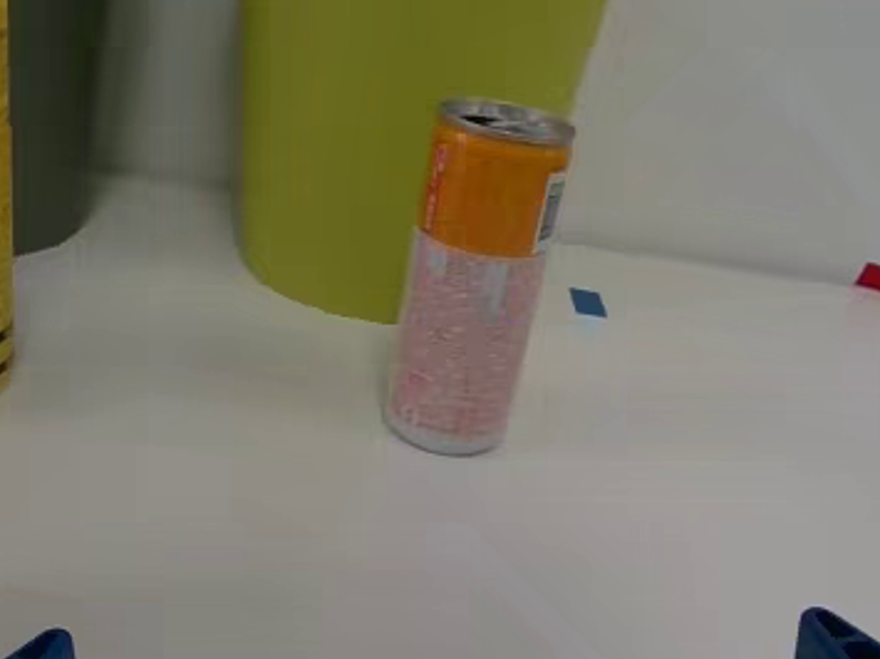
The length of the orange-and-pink can is what (cm)? Format: JSON

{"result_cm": 14.0}

How much jaw opening does the orange-and-pink can require (cm)? Format: JSON

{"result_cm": 5.0}

